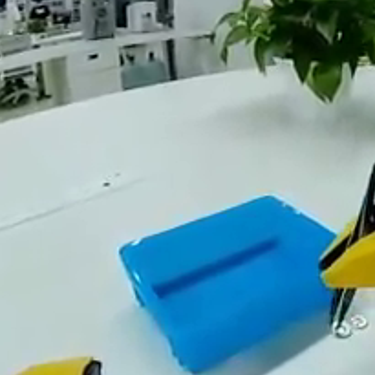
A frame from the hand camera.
[INFO] pixel (306, 207) distance from viewpoint: 45.9 centimeters.
[INFO] pixel (136, 75) depth estimate: 365.1 centimeters.
[INFO] estimated depth of pixel (141, 332): 31.1 centimeters.
[INFO] depth to pixel (121, 249): 32.9 centimeters.
[INFO] pixel (26, 147) distance from lens: 75.4 centimeters.
[INFO] estimated 3D distance, pixel (26, 147) to pixel (203, 297): 57.5 centimeters.
